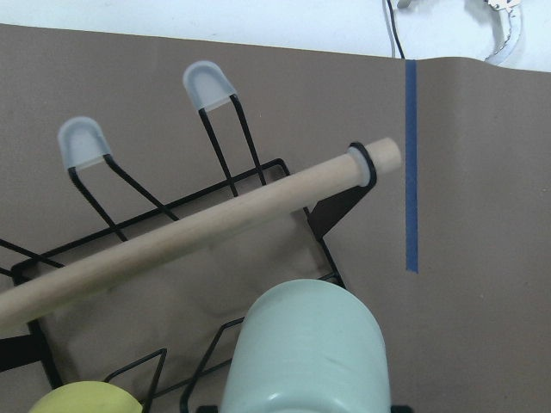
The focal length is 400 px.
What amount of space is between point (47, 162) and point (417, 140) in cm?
32.0

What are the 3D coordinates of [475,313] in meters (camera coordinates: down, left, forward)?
(0.086, -0.165, 0.330)

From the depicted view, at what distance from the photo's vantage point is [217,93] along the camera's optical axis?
0.20 m

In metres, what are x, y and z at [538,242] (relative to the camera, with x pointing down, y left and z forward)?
(0.029, -0.227, 0.345)

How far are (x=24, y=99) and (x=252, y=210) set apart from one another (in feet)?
0.99

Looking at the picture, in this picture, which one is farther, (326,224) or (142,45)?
(142,45)

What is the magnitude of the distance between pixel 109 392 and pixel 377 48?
1.446 feet

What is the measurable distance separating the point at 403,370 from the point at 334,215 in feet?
0.54

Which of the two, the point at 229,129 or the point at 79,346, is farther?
the point at 229,129

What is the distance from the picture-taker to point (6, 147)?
0.34 metres

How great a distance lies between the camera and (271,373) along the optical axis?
0.14 m

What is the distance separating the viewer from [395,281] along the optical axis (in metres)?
0.33

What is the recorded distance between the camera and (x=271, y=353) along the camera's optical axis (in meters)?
0.14

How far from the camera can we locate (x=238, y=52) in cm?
36.8

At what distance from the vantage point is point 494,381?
12.59 inches

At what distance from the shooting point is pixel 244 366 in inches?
5.78

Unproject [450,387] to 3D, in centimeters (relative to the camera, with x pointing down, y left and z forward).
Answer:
(14.2, -13.9, 31.7)

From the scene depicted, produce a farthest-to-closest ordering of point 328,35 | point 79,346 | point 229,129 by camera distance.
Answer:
point 328,35
point 229,129
point 79,346

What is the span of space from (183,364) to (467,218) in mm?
263

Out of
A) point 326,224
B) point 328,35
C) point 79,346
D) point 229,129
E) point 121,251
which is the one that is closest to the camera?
point 121,251

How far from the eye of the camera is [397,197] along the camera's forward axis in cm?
34.6

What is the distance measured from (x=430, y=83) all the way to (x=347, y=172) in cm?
26.0

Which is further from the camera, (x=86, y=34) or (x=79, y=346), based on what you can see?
(x=86, y=34)
